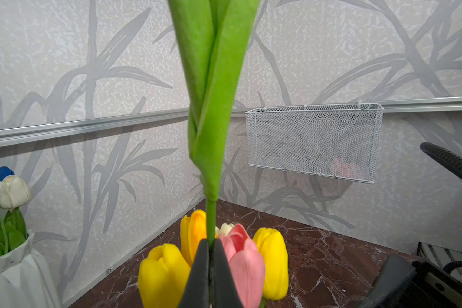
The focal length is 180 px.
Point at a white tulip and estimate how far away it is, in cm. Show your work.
Location: (13, 191)
Opposite edges: (7, 176), (17, 206)
Size in pixels = √((17 - 7)² + (206 - 176)²) = 32 px
Actual size ≈ 4.4 cm
Depth = focal length × actual size / size in pixels = 180 × 4.4 / 32 = 24.8 cm
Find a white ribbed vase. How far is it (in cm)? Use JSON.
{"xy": [15, 284], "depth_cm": 26.0}
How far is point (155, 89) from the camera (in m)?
0.646
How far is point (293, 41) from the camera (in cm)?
58.9
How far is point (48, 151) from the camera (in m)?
0.417
